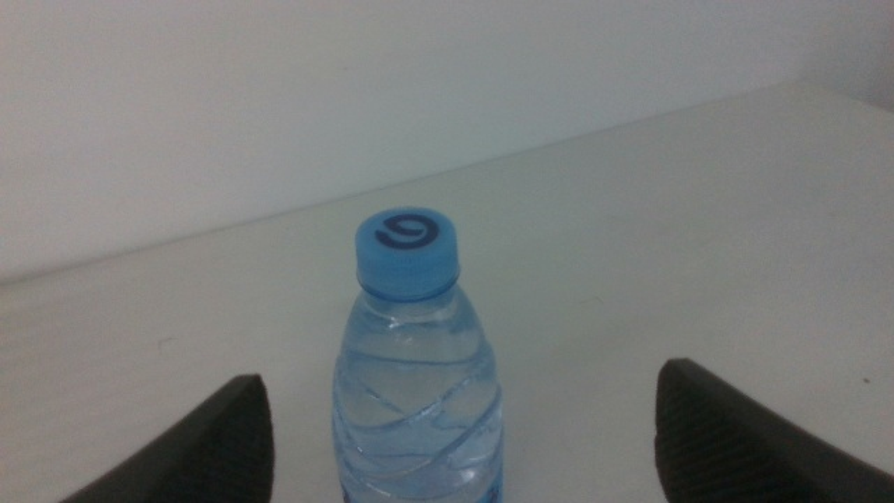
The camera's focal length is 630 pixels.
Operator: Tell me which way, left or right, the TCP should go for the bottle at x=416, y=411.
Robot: Left
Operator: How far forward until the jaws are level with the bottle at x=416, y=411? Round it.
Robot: 7 cm
